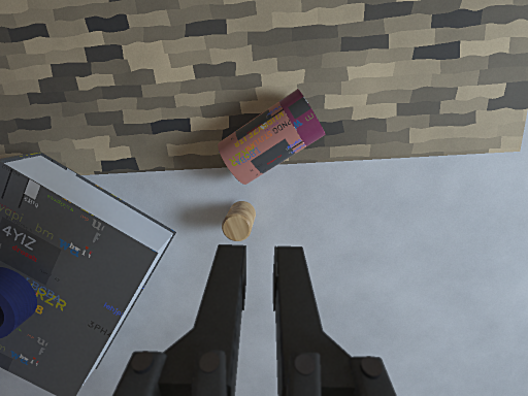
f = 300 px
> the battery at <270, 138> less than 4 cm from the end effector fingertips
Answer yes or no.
no
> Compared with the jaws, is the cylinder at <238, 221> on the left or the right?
left
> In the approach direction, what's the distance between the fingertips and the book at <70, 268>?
about 7.1 cm
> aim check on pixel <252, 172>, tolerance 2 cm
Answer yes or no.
yes
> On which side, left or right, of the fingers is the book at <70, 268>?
left
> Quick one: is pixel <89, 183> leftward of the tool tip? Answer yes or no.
yes
